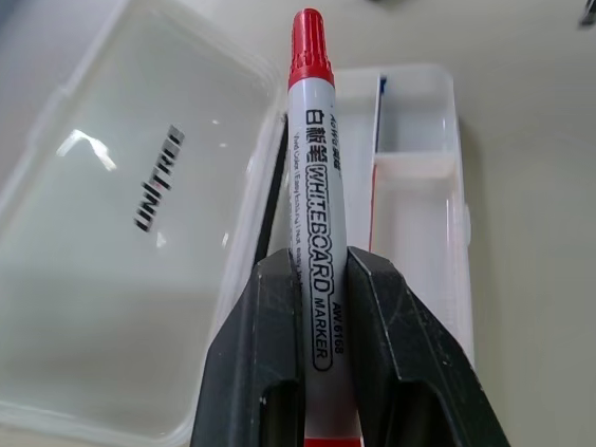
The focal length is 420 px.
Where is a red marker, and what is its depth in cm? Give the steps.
Location: (316, 183)
Edges: (290, 244), (345, 241)
Apparent size = √((345 - 290)² + (244 - 241)²) = 55 px
Physical size ≈ 1.2 cm
Depth = focal length · physical size / apparent size = 420 · 1.2 / 55 = 9.2 cm
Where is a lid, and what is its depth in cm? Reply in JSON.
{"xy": [95, 285], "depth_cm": 14.3}
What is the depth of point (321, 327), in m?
0.083
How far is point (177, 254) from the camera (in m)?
0.165
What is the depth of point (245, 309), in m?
0.072
